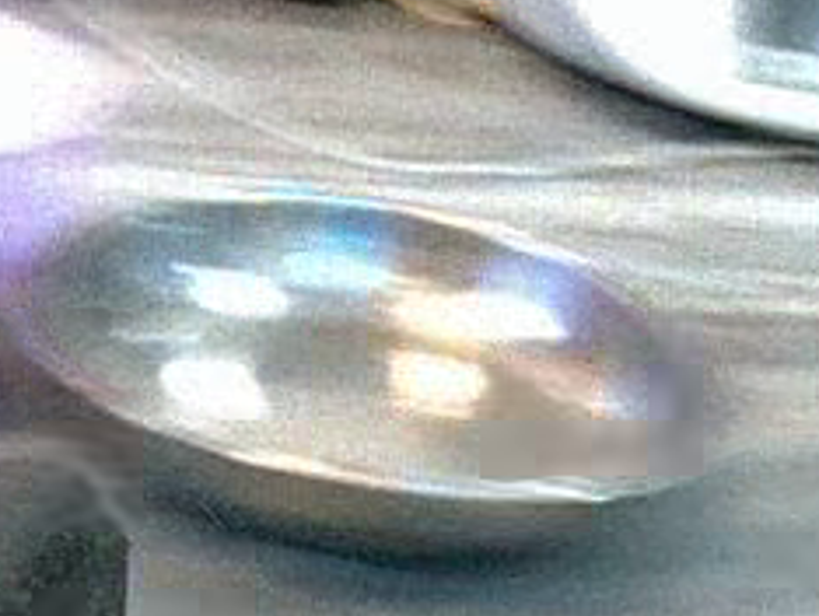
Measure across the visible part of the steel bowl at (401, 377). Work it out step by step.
Actual span ≈ 16.2 cm
Opposite edges: (16, 339), (699, 408)
Apparent span = sqrt((699 - 16)^2 + (408 - 339)^2) = 686 px
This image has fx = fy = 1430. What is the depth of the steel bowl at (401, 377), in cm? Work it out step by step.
Depth = focal length * actual span / apparent span = 1430 * 16.2 / 686 = 33.8 cm
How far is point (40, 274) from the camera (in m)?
0.310
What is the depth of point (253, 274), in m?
0.366
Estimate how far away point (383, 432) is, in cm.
35.3
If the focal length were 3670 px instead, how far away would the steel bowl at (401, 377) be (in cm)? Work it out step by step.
Depth = focal length * actual span / apparent span = 3670 * 16.2 / 686 = 86.7 cm
